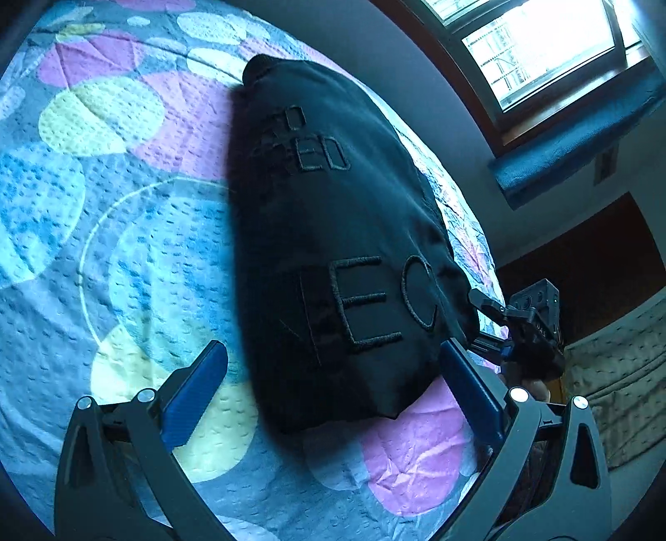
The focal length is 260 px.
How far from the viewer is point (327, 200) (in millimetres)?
118

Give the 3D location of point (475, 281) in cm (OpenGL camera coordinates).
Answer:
(28.6, -2.0, -46.4)

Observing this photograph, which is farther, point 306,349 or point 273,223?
point 273,223

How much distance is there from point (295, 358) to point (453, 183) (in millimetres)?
769

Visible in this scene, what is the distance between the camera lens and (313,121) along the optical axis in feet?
0.476

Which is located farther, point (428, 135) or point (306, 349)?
point (428, 135)

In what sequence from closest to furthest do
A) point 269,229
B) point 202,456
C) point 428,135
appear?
point 202,456, point 269,229, point 428,135

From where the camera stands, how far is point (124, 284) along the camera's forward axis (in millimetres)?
90

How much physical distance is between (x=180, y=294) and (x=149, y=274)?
0.019 metres

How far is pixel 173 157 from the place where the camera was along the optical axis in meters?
0.132

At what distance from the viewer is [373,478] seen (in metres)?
0.127

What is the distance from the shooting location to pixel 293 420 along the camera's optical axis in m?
0.106

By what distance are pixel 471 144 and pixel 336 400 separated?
3.457 feet

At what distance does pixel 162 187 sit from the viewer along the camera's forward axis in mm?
121

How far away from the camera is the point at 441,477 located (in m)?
0.172

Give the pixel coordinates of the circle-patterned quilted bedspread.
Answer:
[104, 250]

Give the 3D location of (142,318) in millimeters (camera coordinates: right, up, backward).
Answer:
(-86, -21, -91)

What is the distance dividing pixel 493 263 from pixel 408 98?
0.578 m
